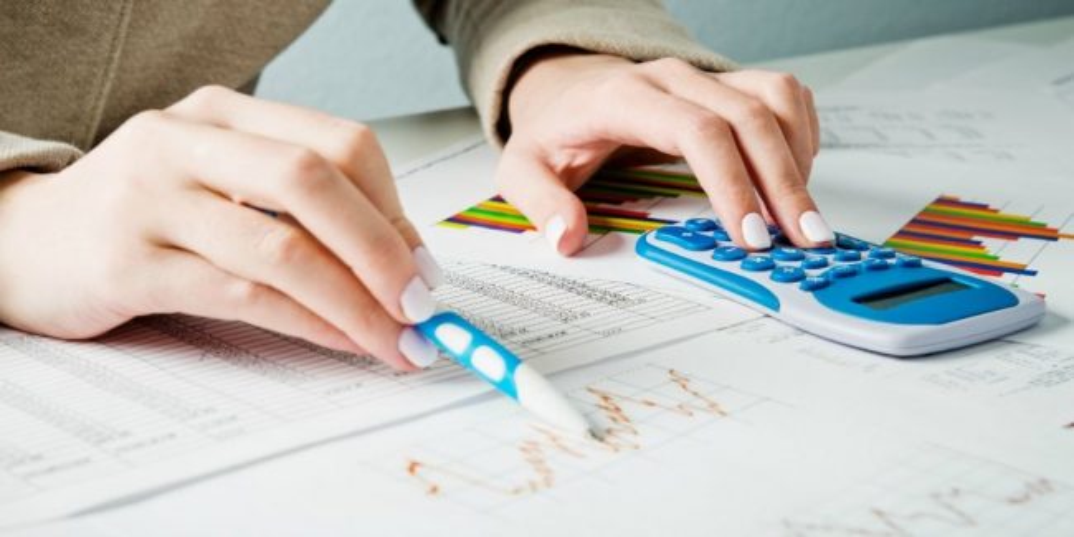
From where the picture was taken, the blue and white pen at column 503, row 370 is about 20.1 inches away.
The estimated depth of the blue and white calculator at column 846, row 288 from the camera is 22.5 inches.
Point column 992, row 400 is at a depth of 20.3 inches.
